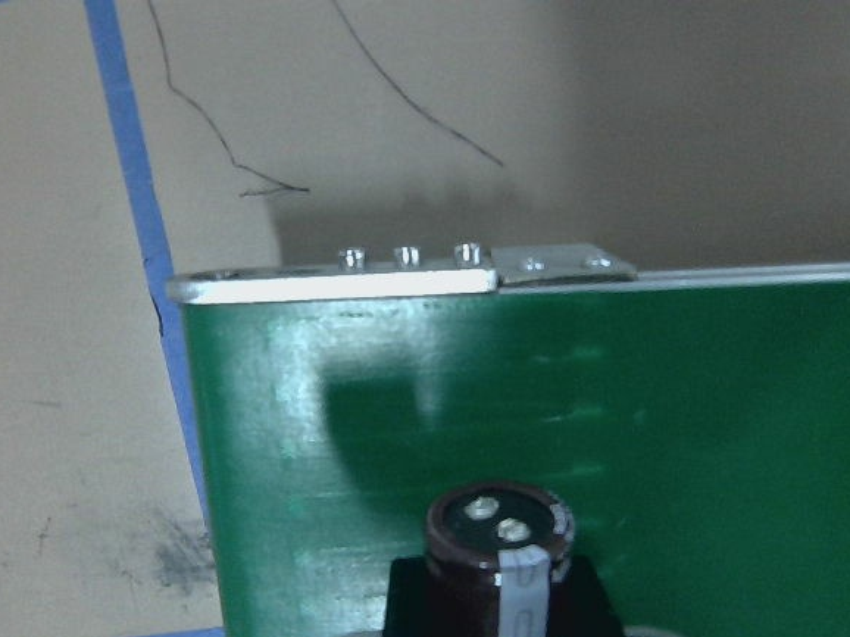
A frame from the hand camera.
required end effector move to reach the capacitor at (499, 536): 0.1 cm to the right / 2.2 cm up / 1.8 cm back
